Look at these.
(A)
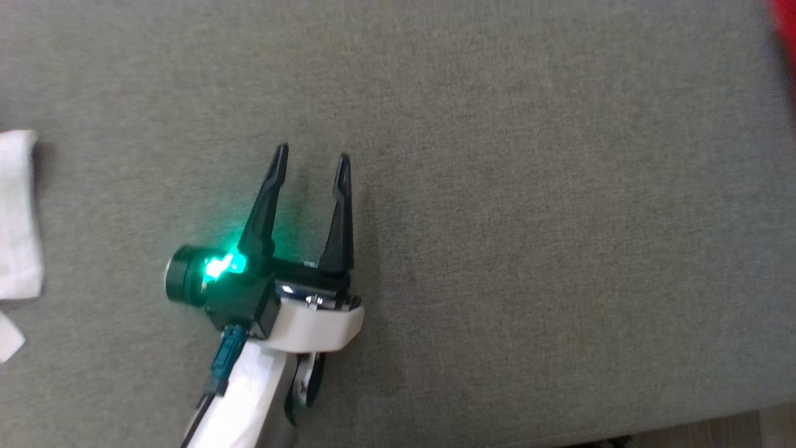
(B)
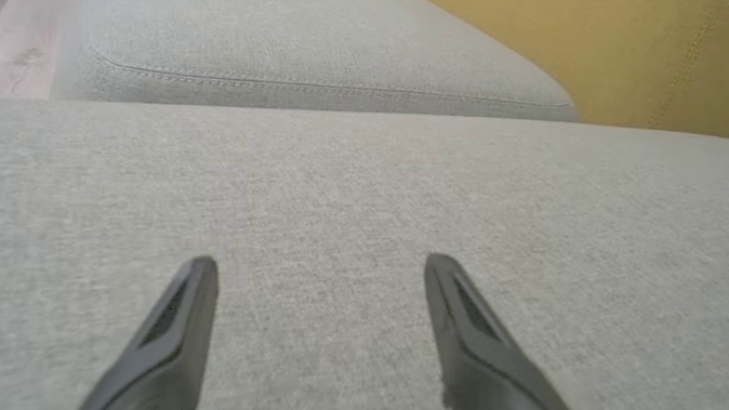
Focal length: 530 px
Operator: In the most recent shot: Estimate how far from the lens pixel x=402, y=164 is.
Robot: 24.6 centimetres from the camera.
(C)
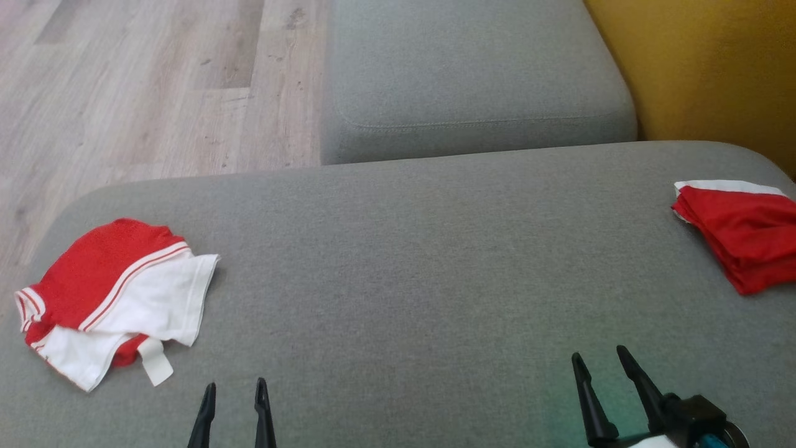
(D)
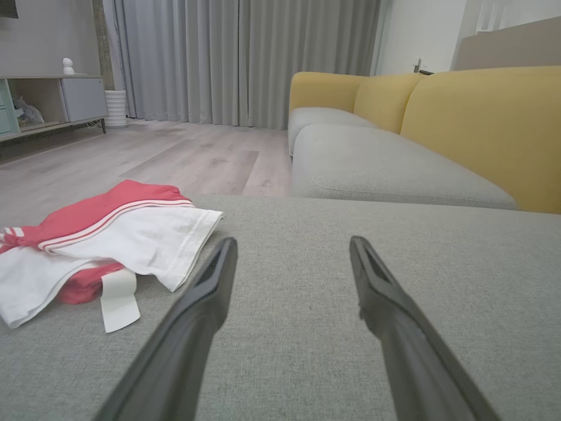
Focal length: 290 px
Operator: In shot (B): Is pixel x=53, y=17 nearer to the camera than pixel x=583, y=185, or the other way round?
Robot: Pixel x=583, y=185, I think.
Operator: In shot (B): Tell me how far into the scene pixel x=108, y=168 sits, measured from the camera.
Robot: Roughly 18.9 centimetres.
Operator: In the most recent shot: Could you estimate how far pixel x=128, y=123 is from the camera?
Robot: Estimated at 335.4 centimetres.
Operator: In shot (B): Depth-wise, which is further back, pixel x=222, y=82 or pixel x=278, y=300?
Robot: Pixel x=222, y=82, by depth.
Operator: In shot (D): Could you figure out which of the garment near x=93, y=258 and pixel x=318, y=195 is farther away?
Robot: pixel x=318, y=195
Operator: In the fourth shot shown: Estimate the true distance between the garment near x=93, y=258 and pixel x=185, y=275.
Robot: I'd say 8.0 centimetres.
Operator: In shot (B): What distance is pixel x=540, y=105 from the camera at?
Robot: I'd say 61.8 centimetres.
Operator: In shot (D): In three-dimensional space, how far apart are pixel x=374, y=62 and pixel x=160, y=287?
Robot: Approximately 372.8 centimetres.
